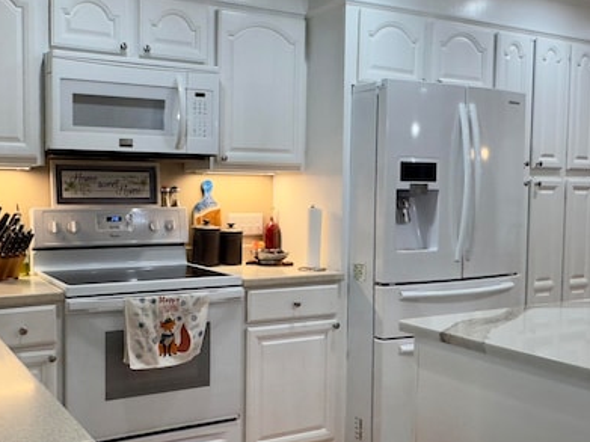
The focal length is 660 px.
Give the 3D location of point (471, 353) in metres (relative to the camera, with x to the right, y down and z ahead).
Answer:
(0.42, 0.32, 1.63)

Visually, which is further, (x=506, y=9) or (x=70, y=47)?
(x=506, y=9)

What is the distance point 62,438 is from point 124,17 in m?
2.13

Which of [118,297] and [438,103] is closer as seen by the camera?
[118,297]

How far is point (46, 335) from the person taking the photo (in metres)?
2.31

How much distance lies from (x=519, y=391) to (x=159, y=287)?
143 cm

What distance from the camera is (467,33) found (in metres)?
3.37

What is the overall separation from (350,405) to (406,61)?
162 cm

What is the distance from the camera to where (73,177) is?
281 cm

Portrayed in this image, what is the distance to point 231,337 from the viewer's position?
107 inches

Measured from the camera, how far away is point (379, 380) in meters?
2.94

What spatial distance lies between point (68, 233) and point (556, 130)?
2.63 meters

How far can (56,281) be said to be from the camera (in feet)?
8.23

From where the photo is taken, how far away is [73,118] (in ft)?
8.35

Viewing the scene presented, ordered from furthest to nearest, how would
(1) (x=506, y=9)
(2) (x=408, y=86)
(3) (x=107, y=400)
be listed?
1. (1) (x=506, y=9)
2. (2) (x=408, y=86)
3. (3) (x=107, y=400)

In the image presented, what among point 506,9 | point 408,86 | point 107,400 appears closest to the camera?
point 107,400

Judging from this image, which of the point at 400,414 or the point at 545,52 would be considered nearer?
the point at 400,414

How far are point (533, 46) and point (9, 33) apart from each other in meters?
2.62

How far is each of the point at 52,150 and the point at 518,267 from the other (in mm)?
2235

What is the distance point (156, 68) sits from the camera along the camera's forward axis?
273cm

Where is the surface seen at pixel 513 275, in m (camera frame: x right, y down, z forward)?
(1.05, 0.26, 3.31)

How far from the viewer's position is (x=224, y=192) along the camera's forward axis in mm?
3319

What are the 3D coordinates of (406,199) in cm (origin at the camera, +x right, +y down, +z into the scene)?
(50, -9, 303)
